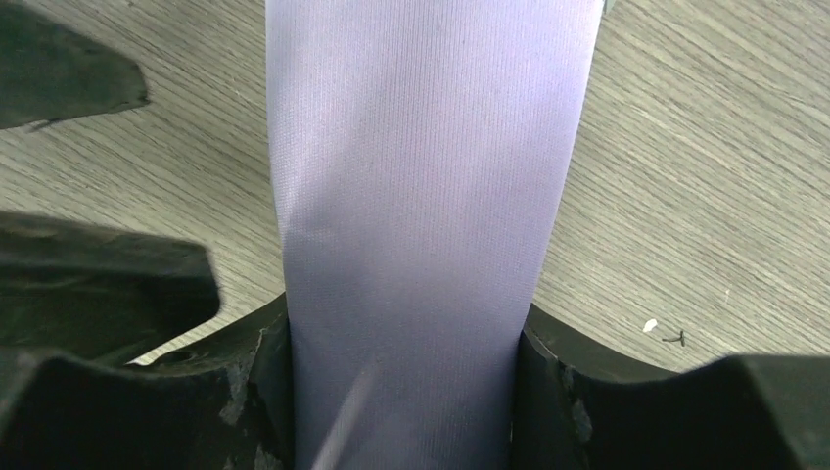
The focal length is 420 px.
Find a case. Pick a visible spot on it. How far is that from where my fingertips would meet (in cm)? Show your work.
Where the fingertips would meet: at (408, 284), depth ~ 14.9 cm
Case: at (431, 196), depth ~ 7.7 cm
Ahead = object depth - fingertip depth = 7.7 - 14.9 = -7.2 cm
Right of the fingertips ~ 0.6 cm
Down from the fingertips ~ -2.4 cm
Total distance = sqrt(ahead**2 + right**2 + down**2) = sqrt((-7.2)**2 + 0.6**2 + (-2.4)**2) = 7.6 cm
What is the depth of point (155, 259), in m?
0.068
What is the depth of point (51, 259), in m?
0.055
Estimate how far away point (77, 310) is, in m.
0.062
